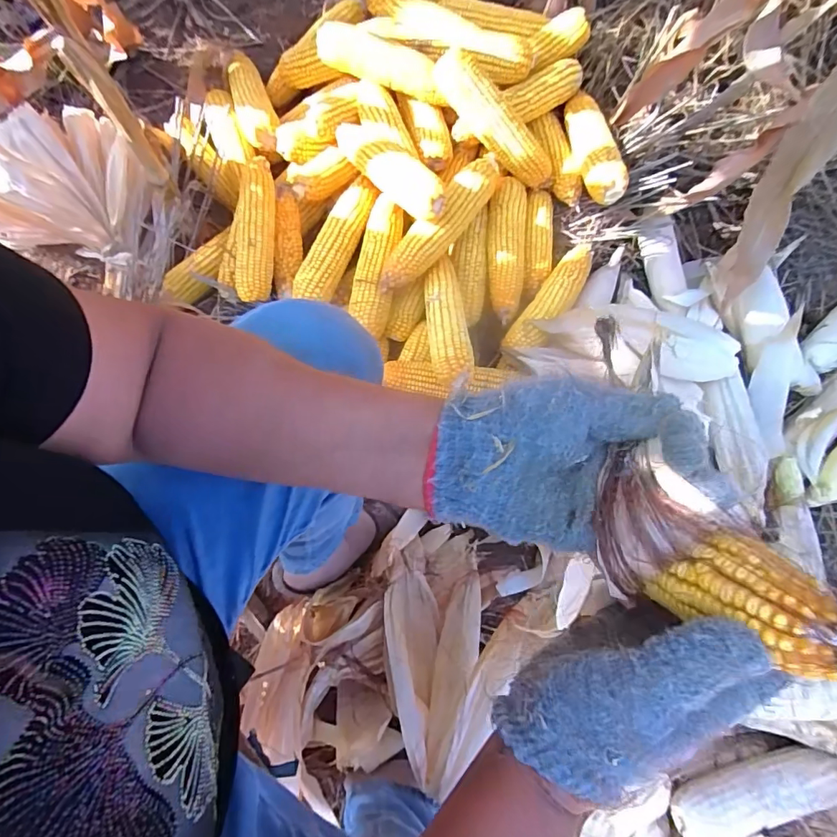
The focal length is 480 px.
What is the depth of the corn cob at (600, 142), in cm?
73.2
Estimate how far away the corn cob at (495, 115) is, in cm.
70.9
